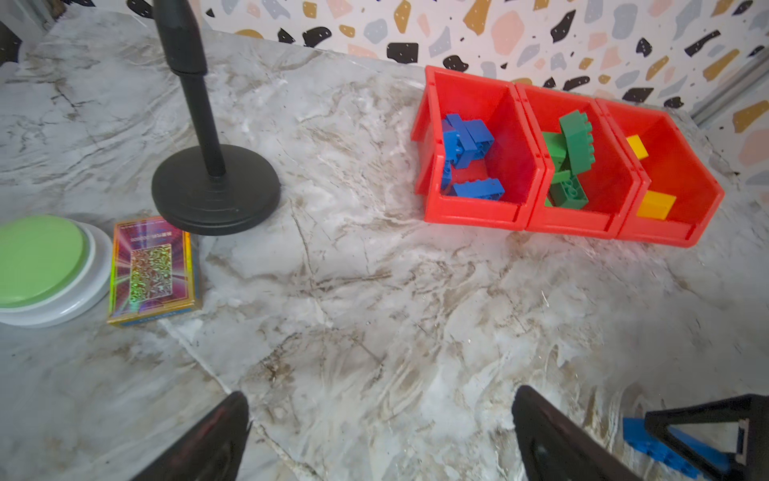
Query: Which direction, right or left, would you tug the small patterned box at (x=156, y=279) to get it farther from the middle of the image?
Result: left
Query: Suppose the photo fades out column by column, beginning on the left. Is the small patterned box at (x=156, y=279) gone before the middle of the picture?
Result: yes
